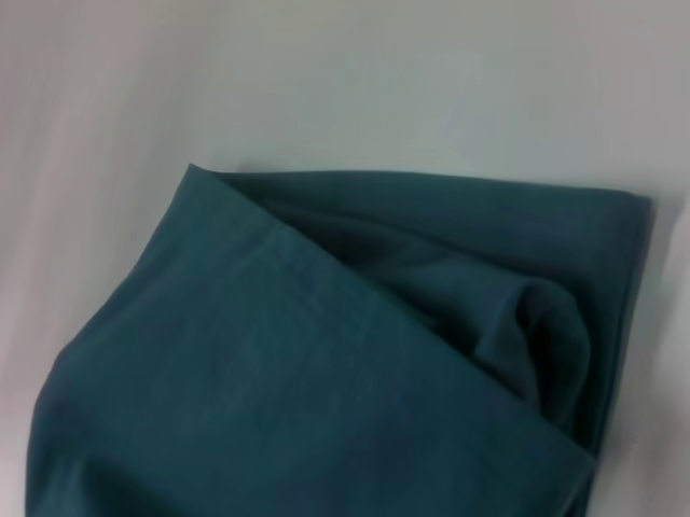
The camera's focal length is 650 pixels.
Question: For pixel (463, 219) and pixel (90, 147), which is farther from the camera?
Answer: Pixel (90, 147).

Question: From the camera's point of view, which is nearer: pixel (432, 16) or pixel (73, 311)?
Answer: Pixel (432, 16).

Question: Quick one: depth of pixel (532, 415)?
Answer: 224 mm.

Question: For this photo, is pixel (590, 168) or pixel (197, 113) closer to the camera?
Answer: Pixel (590, 168).

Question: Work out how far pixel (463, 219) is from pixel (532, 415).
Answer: 86 mm.

